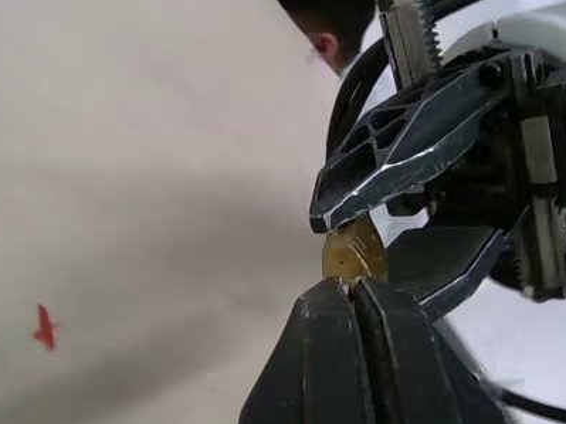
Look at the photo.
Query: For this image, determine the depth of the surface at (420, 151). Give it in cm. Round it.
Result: Roughly 12 centimeters
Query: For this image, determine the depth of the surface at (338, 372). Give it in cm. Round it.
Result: Roughly 7 centimeters
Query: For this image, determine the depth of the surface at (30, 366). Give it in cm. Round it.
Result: Roughly 16 centimeters
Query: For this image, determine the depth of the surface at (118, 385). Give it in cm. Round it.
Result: Roughly 18 centimeters
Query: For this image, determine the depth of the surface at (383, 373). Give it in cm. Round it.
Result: Roughly 7 centimeters
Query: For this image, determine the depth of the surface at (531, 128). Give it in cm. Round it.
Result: Roughly 15 centimeters
